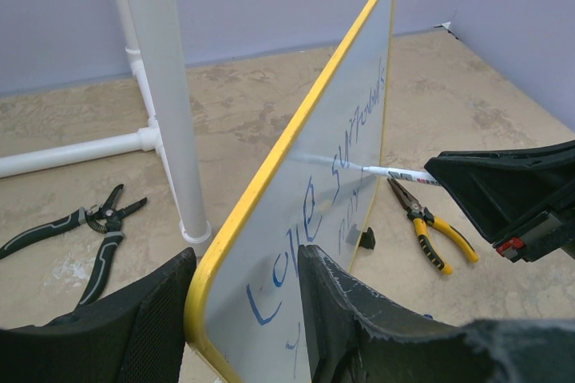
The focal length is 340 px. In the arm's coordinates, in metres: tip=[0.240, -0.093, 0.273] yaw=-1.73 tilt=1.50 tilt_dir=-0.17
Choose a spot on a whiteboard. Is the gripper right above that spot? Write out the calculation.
Whiteboard: pixel (304, 203)
Spot straight below the gripper: (252, 250)
Gap right in the picture ≈ 0.030 m
Gap up in the picture ≈ 0.045 m
Picture right, in the arm's axes = (cos(yaw), sin(yaw)) = (cos(-1.73), sin(-1.73)) = (-0.159, -0.987)
Picture up, in the arm's axes = (-sin(yaw), cos(yaw)) = (0.987, -0.159)
Move = gap right × picture right + gap up × picture up = 0.030 × (-0.159, -0.987) + 0.045 × (0.987, -0.159) = (0.040, -0.037) m
New position = tip + move = (0.240, -0.093) + (0.040, -0.037) = (0.280, -0.130) m
Length of the move = √(0.040² + (-0.037)²) = 0.054 m
Lined up (within 0.02 m)? 0.054 ≥ 0.02, so no
